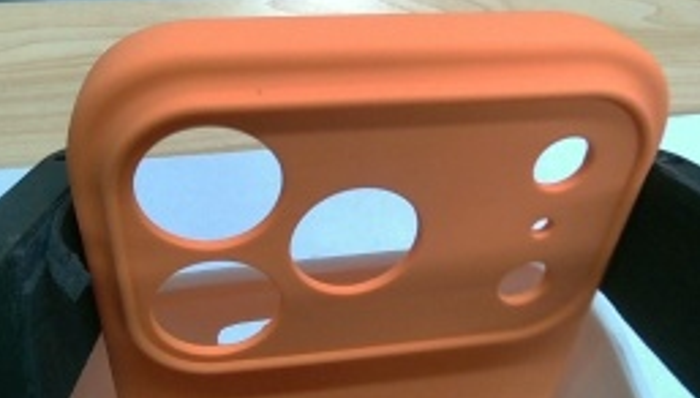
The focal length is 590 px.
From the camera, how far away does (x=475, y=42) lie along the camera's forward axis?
6.3cm

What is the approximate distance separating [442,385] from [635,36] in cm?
29.9

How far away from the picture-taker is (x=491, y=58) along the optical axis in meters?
0.063

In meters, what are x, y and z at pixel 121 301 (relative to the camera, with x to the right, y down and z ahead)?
(-0.029, 0.013, 0.073)

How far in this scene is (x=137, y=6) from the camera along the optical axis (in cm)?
26.8

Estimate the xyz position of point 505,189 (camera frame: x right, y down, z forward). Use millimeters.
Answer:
(18, -1, 73)

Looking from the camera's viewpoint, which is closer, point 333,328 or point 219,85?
point 219,85

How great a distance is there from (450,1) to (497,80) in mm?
270

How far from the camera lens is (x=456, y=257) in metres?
0.078

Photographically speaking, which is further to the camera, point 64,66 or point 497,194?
point 64,66

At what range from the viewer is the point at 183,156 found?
0.223m

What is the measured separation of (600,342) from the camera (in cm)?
9.3

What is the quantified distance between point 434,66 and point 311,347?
4.1 centimetres

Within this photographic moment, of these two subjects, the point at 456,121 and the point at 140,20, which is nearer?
the point at 456,121

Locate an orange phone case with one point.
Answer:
(371, 246)

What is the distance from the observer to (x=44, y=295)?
6.5 cm

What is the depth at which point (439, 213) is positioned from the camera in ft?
0.240

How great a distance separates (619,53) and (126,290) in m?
0.063
